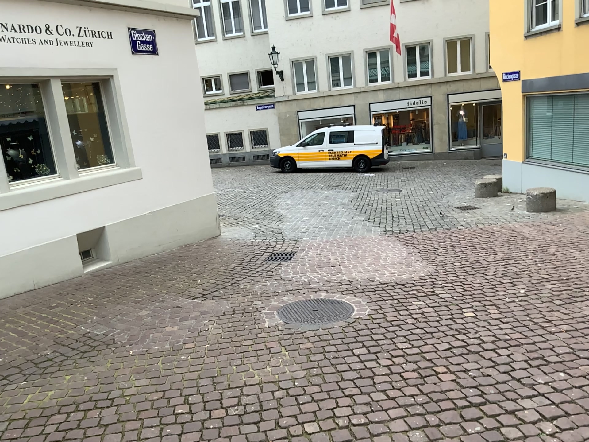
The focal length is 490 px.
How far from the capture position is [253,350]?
372 centimetres

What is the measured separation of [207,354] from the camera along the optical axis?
12.1 ft

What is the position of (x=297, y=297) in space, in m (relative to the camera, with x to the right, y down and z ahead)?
(0.07, 0.77, 4.93)

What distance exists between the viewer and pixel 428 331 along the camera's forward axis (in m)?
3.81

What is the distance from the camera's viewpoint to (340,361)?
3398 millimetres

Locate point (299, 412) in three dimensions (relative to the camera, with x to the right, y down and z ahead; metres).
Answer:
(0.06, 1.09, 2.78)

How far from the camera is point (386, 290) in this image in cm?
495

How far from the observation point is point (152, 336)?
4.18 metres

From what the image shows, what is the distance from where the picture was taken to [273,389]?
10.1 feet

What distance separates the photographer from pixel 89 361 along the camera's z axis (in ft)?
12.3

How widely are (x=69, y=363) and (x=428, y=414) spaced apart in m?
2.67

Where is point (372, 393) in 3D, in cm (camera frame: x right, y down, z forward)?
(50, 103, 292)

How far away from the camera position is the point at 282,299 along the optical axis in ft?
16.0

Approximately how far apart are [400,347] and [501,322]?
937mm

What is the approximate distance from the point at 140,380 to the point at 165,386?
247 mm

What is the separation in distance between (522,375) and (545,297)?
1640mm
